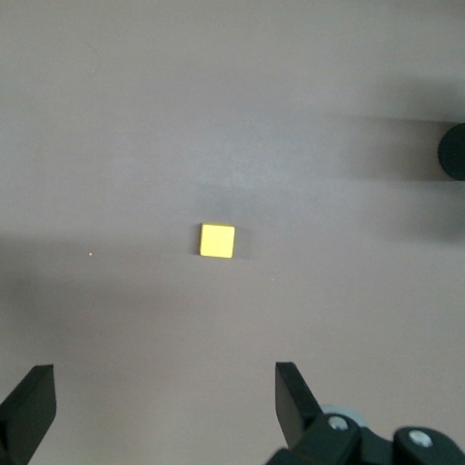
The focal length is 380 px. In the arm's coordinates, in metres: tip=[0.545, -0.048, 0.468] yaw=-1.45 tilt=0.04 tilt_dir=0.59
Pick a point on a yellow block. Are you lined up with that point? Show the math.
Yellow block: pixel (217, 241)
Spot straight below the gripper: (186, 247)
Offset right in the image: about 0.049 m
Offset up in the image: about 0.013 m
Image right, in the arm's axes = (cos(yaw), sin(yaw)) = (cos(-1.45), sin(-1.45)) = (0.121, -0.993)
Image up, in the arm's axes = (-sin(yaw), cos(yaw)) = (0.993, 0.121)
Move = offset right * image right + offset up * image up = 0.049 * (0.121, -0.993) + 0.013 * (0.993, 0.121) = (0.019, -0.047) m
New position = tip + move = (0.545, -0.048) + (0.019, -0.047) = (0.564, -0.095) m
Length of the move = sqrt(0.019^2 + (-0.047)^2) = 0.051 m
Lined up (within 0.02 m)? 0.051 >= 0.02, so no
